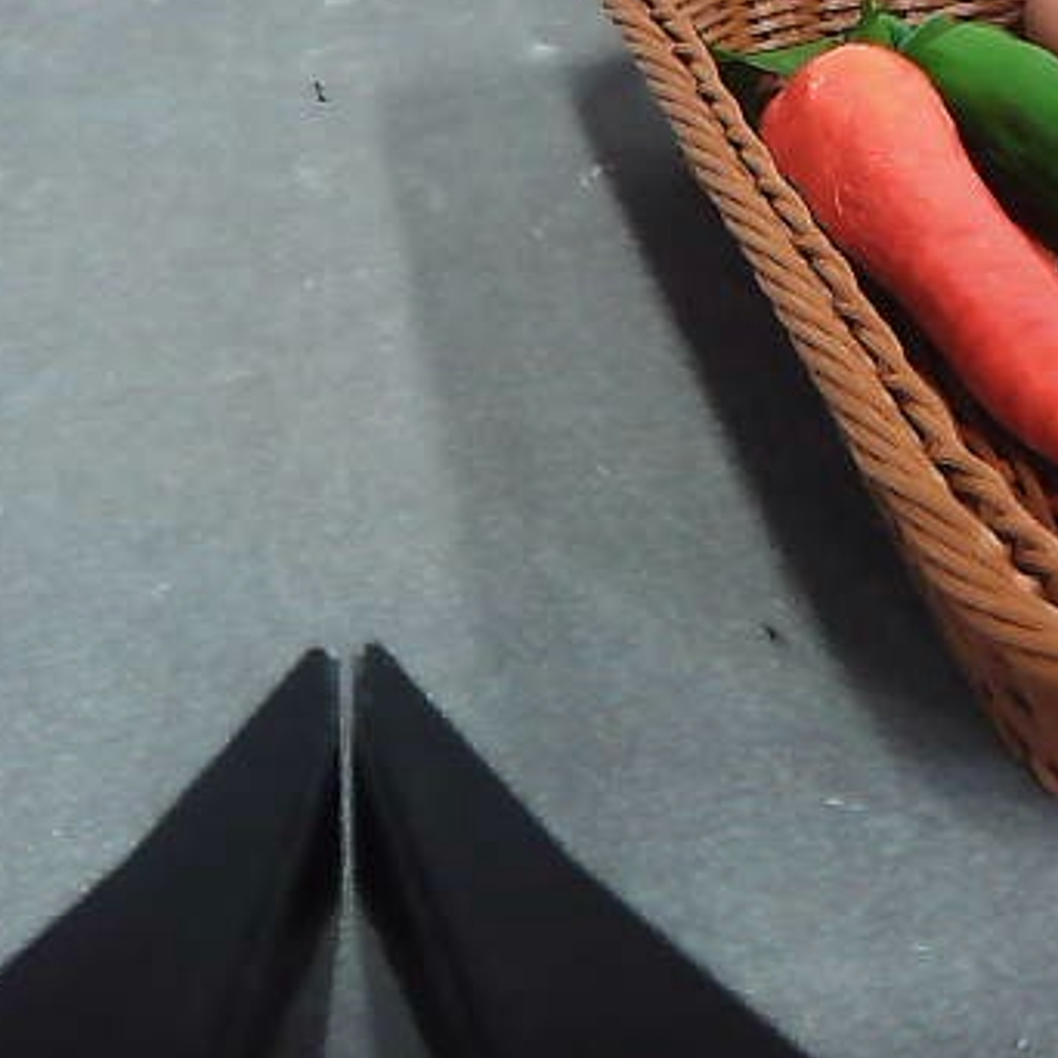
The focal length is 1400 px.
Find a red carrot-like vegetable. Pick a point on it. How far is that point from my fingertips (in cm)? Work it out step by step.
Where the fingertips would meet: pixel (359, 686), depth ≈ 12.3 cm
Red carrot-like vegetable: pixel (858, 131), depth ≈ 32.2 cm
Ahead = object depth − fingertip depth = 32.2 − 12.3 = 19.9 cm
Right of the fingertips ≈ 11.5 cm
Down from the fingertips ≈ -7.9 cm
Straight-line distance = √(ahead² + right² + down²) = √(19.9² + 11.5² + (-7.9)²) = 24.3 cm
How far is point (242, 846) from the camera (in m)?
0.09
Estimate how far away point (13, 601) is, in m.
0.29
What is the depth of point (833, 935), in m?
0.22
